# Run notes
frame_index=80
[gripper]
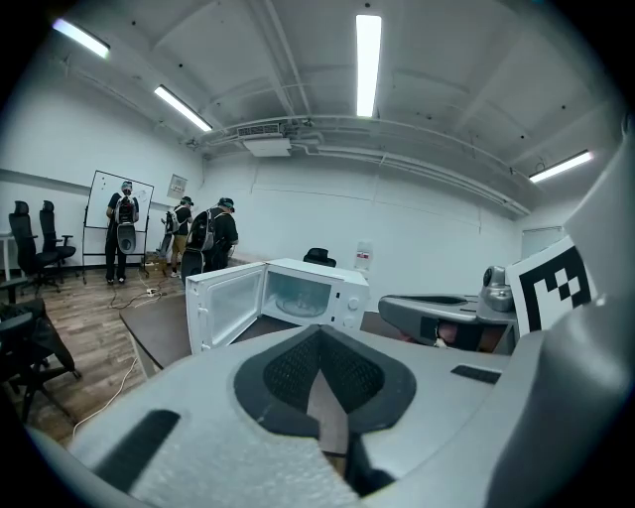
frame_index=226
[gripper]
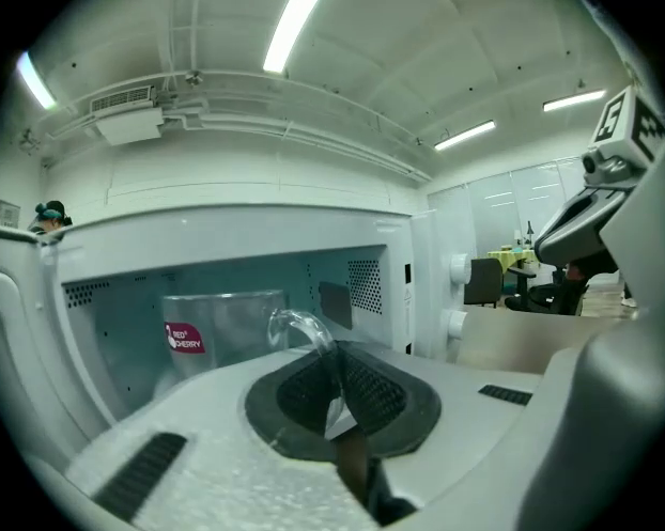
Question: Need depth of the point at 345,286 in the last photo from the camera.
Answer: 0.24 m

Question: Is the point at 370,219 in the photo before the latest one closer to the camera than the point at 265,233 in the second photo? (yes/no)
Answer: no

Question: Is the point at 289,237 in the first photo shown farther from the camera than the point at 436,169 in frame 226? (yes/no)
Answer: no

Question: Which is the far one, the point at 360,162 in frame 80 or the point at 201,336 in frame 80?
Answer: the point at 360,162 in frame 80

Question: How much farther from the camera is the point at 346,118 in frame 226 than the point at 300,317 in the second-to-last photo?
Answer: 1.62 m

